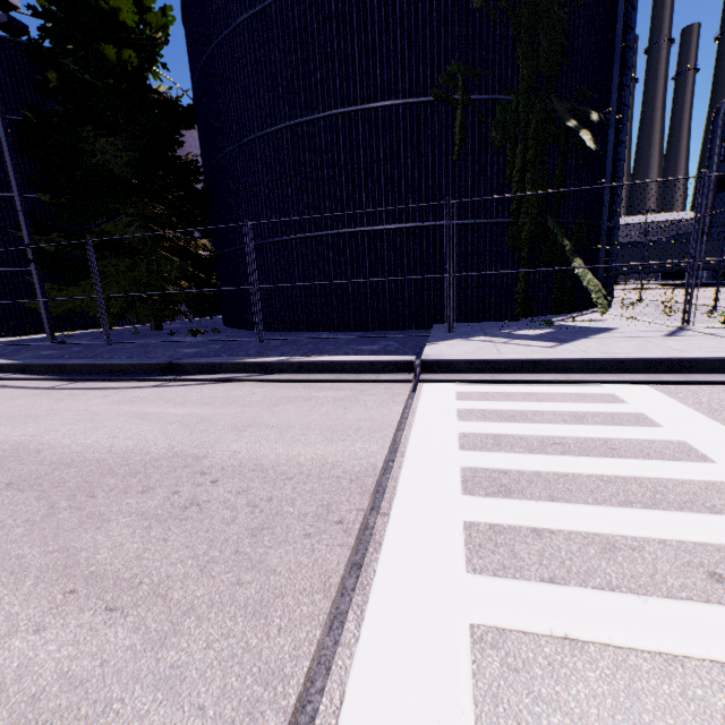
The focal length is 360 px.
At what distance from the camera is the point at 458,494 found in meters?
2.52

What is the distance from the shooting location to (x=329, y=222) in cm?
1066

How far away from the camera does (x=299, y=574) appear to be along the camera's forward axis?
1.88 metres

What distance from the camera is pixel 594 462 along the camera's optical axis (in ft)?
9.31

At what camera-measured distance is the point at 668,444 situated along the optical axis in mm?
3064

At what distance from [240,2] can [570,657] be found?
1532cm

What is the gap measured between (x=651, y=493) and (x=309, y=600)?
229cm

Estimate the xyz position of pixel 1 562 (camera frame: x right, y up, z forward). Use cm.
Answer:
(-209, -116, 210)

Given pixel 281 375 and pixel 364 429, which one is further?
pixel 281 375

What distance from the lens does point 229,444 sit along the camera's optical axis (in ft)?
11.7

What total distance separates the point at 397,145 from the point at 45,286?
13029mm

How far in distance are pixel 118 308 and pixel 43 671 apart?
14.9 metres

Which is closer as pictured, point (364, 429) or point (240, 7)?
point (364, 429)

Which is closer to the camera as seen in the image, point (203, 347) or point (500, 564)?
point (500, 564)

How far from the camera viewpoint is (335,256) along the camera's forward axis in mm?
10812

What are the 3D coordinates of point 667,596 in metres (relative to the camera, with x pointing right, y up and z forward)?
(1.38, -1.06, 1.64)

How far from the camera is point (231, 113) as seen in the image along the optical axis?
11.7 metres

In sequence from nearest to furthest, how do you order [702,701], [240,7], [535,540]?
1. [702,701]
2. [535,540]
3. [240,7]

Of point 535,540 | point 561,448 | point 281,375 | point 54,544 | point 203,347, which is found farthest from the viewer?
point 203,347

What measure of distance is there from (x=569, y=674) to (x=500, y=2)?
13.2 meters

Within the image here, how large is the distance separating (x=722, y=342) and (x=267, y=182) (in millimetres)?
11569

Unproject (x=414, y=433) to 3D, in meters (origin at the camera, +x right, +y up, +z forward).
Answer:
(0.51, -0.70, 3.59)

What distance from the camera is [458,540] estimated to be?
2.06m
